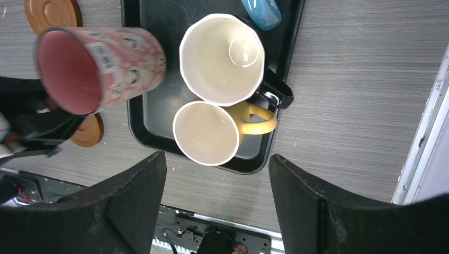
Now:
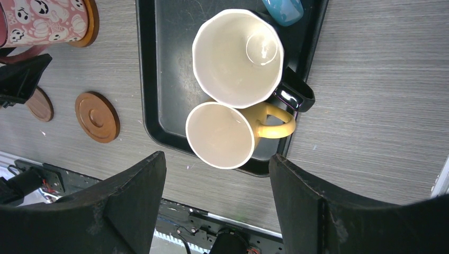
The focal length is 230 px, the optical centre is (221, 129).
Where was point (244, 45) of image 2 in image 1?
[227, 49]
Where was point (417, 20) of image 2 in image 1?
[379, 27]
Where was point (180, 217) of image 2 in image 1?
[166, 220]
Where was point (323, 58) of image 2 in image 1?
[300, 61]
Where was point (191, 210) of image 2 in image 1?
[177, 212]
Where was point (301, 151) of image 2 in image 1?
[283, 148]
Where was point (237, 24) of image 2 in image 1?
[221, 28]
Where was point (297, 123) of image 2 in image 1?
[278, 122]
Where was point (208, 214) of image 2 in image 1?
[195, 214]
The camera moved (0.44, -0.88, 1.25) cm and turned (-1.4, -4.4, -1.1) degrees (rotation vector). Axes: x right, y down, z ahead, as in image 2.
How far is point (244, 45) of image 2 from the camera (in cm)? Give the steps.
Same point in image 1: (227, 49)
Lens distortion: small
With the camera's turn undone = (227, 49) rotated by (1.4, 4.4, 1.1) degrees = (246, 43)
Shift in x = 246 - 244 = 2 px, too small to triangulate
Depth ≈ 28.9 cm
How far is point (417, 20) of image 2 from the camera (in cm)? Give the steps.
Same point in image 1: (379, 27)
Lens distortion: small
With the camera's turn undone = (379, 27) rotated by (1.4, 4.4, 1.1) degrees = (411, 17)
Shift in x = 411 - 417 = -6 px, too small to triangulate
Depth ≈ 22.6 cm
